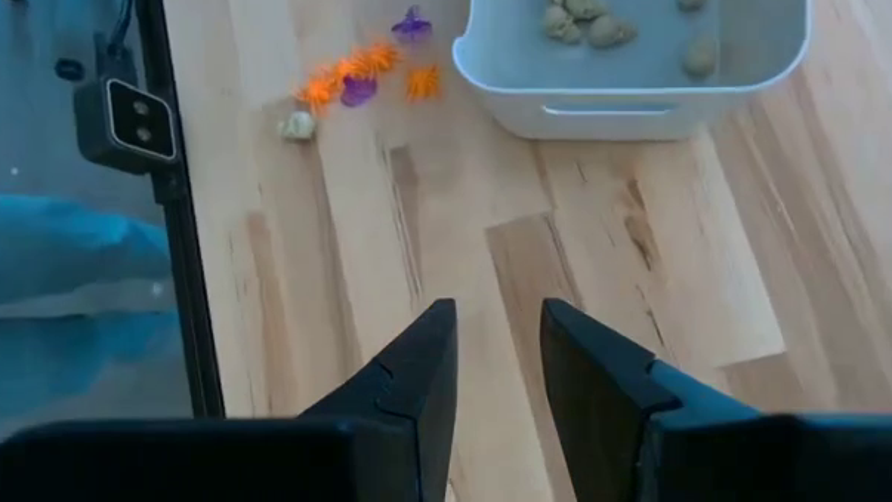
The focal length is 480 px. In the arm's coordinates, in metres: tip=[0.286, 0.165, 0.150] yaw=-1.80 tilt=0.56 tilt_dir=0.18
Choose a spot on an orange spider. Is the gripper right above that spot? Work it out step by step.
Orange spider: at (423, 82)
Where the gripper would land: (549, 314)
Offset right in the image ≈ -0.073 m
Offset up in the image ≈ 0.140 m
Image right, in the arm's axes = (cos(yaw), sin(yaw)) = (cos(-1.80), sin(-1.80)) = (-0.227, -0.974)
Image up, in the arm's axes = (-sin(yaw), cos(yaw)) = (0.974, -0.227)
Move = offset right × image right + offset up × image up = -0.073 × (-0.227, -0.974) + 0.140 × (0.974, -0.227) = (0.153, 0.039) m
New position = tip + move = (0.286, 0.165) + (0.153, 0.039) = (0.439, 0.204) m
Length of the move = √(0.153² + 0.039²) = 0.158 m
Lined up (within 0.02 m)? 0.158 ≥ 0.02, so no
